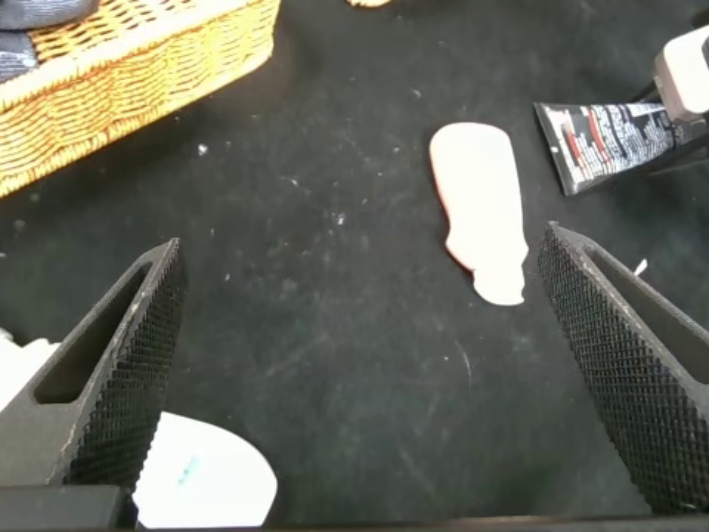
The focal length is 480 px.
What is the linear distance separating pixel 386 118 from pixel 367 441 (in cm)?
20.2

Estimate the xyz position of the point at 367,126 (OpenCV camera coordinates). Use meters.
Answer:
(0.008, -0.091, 0.312)

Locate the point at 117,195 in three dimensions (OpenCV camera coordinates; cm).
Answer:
(-12.5, -3.7, 24.4)

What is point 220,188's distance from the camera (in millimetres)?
265

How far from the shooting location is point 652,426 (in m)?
0.086

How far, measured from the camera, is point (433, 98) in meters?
0.339

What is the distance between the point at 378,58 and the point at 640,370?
0.298 meters

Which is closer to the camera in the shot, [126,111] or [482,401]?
[126,111]

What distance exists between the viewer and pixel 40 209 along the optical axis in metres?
0.229

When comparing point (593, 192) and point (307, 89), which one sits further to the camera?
point (593, 192)

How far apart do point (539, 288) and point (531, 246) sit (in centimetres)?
3.0

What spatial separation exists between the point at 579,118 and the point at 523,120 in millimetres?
41

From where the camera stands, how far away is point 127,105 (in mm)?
239

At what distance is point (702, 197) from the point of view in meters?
0.408

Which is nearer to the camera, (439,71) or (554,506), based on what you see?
(554,506)

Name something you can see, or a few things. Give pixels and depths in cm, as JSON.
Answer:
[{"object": "bottle", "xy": [180, 473], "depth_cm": 18.4}]

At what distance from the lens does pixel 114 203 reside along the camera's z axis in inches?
9.54

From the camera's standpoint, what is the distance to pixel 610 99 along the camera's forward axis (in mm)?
407
